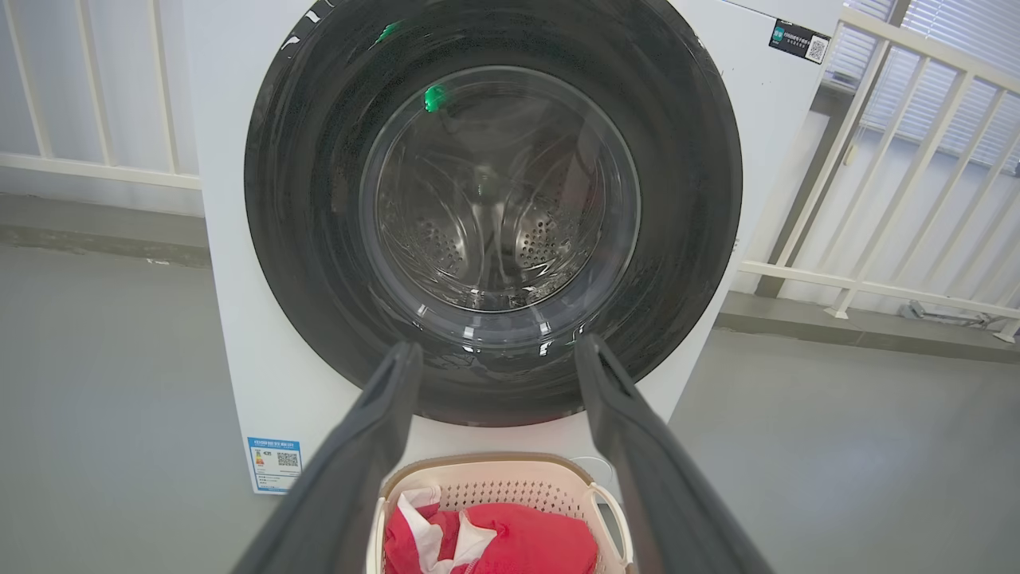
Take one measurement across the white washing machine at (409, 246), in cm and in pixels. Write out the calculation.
Actual span: about 56.0 cm
Endpoints: (210, 246), (745, 246)
Span in pixels = 745 - 210 = 535 px
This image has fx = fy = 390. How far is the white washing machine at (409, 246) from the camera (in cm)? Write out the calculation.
Depth = focal length * actual span / span in pixels = 390 * 56.0 / 535 = 40.8 cm
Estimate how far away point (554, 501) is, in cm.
51.9
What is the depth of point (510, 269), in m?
0.442
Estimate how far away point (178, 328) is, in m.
0.784
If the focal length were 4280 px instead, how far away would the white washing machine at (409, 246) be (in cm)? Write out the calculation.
Depth = focal length * actual span / span in pixels = 4280 * 56.0 / 535 = 448.0 cm
